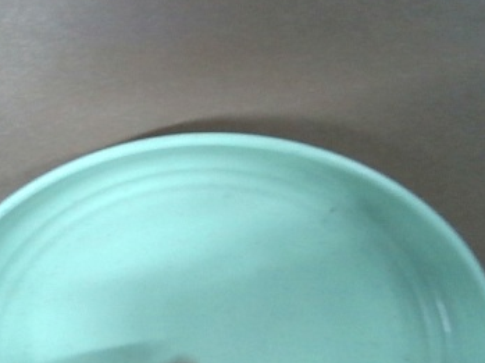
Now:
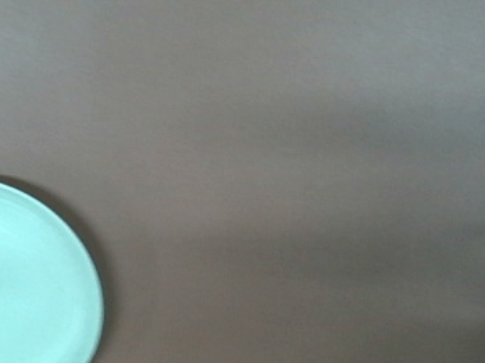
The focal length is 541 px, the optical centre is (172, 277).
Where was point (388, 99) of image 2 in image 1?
out of view
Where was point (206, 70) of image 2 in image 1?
out of view
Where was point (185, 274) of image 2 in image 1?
out of view
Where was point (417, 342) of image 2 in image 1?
out of view
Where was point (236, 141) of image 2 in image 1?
out of view
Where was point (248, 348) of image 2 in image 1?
out of view
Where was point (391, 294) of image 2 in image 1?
out of view
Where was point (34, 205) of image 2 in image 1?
[327, 172]
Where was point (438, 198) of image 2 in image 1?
out of view
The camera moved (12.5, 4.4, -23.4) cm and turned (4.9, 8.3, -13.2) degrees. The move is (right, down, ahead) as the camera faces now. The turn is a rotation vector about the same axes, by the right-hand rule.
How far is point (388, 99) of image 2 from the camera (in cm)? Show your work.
In image 1: out of view, so can't triangulate
Estimated depth ≈ 39.4 cm
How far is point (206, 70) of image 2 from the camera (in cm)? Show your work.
In image 1: out of view, so can't triangulate
Estimated depth ≈ 38.4 cm
